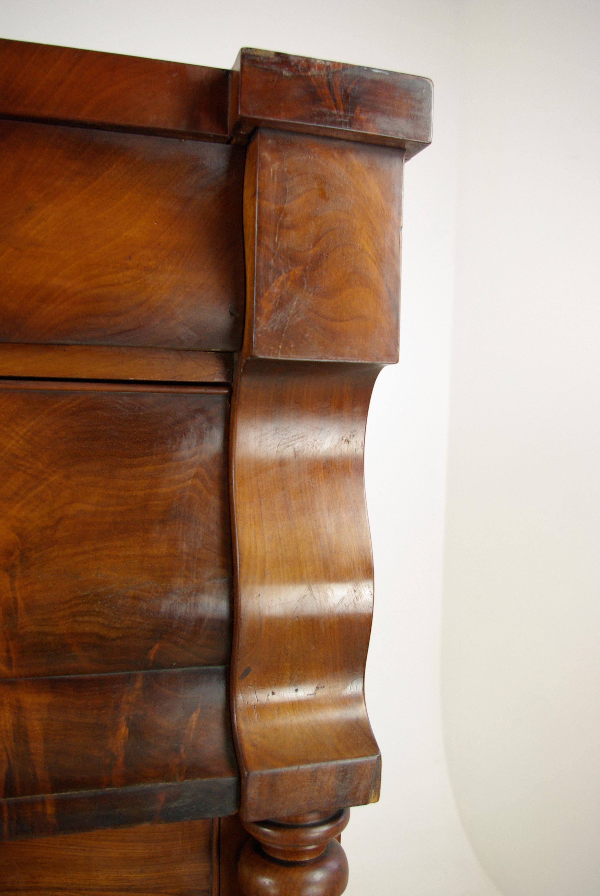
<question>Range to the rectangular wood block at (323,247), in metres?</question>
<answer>~0.724m</answer>
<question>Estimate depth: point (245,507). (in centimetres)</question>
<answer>~76.2cm</answer>
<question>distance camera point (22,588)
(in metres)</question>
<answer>~0.731m</answer>
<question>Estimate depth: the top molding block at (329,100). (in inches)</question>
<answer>~27.8in</answer>
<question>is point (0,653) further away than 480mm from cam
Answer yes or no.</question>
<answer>Yes</answer>
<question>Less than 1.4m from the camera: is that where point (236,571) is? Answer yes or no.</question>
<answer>Yes</answer>
